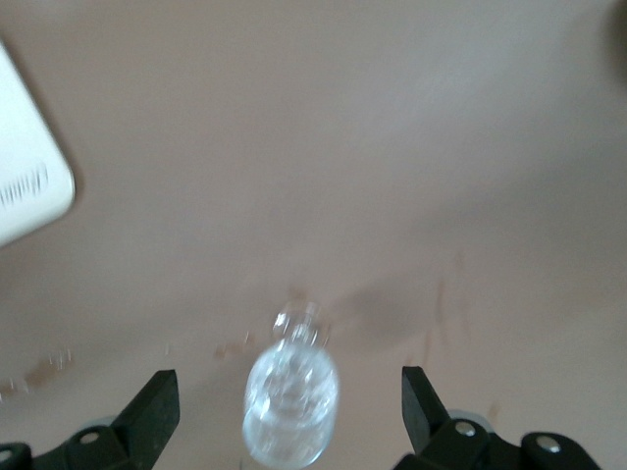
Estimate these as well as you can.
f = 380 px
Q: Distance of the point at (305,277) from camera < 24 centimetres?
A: Nope.
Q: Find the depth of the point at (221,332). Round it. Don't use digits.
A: Forty-seven centimetres.
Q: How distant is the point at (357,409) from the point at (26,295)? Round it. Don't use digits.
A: Forty-four centimetres.
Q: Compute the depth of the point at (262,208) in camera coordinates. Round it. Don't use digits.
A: Forty-five centimetres.
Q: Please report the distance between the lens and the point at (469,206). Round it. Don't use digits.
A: Forty-five centimetres.
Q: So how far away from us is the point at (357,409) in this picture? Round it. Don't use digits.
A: Forty-eight centimetres.
